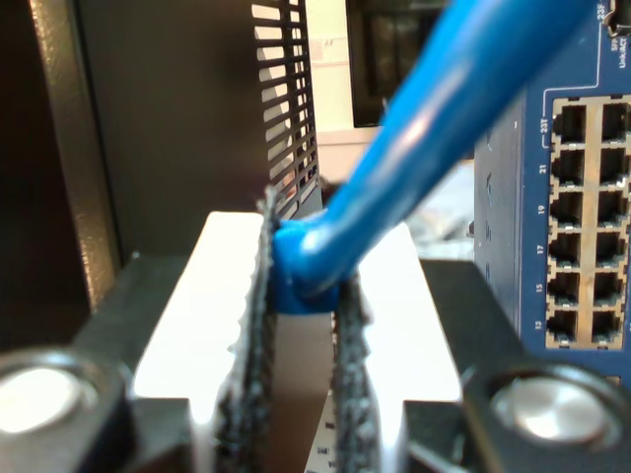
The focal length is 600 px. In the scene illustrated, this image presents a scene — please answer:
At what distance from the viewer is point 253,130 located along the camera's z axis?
1.379ft

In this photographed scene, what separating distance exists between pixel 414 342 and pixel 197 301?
3.0cm

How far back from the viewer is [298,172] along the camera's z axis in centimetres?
54.7

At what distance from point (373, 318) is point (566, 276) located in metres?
0.160

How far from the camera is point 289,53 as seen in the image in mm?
518

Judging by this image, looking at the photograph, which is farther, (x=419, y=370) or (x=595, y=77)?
(x=595, y=77)

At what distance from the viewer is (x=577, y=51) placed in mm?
195

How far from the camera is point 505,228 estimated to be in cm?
24.4

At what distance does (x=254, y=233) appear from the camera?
0.337 feet

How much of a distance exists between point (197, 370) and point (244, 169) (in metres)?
0.337

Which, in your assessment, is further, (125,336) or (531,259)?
(531,259)

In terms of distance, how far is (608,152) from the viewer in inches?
8.00

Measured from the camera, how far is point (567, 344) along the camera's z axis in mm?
223

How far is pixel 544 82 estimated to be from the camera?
19.9 cm

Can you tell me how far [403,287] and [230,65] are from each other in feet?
1.050

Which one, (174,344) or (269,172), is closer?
(174,344)

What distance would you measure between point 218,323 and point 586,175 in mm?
166

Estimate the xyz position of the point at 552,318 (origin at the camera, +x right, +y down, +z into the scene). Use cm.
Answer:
(8.5, 3.1, 22.4)

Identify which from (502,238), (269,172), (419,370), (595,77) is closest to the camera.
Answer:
(419,370)

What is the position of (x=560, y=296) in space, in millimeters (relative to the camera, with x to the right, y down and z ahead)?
(87, 23, 221)

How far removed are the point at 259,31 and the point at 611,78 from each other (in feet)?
0.974

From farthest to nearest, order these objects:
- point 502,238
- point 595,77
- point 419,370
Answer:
point 502,238, point 595,77, point 419,370

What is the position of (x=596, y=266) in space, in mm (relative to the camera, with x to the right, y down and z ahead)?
(97, 11, 214)
